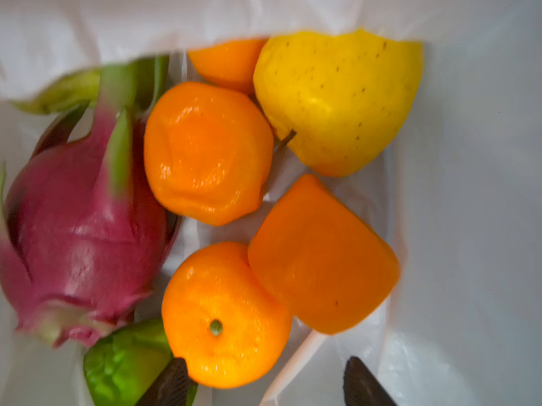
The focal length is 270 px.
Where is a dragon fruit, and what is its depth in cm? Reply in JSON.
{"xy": [81, 234], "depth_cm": 13.1}
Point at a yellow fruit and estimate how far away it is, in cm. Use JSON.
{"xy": [335, 86], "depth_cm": 10.5}
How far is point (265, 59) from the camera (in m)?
0.117
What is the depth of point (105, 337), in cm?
15.9
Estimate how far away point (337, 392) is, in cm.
17.7
